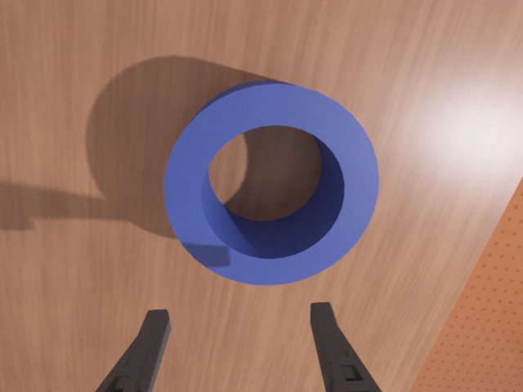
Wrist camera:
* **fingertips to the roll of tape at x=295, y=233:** 2.8 inches
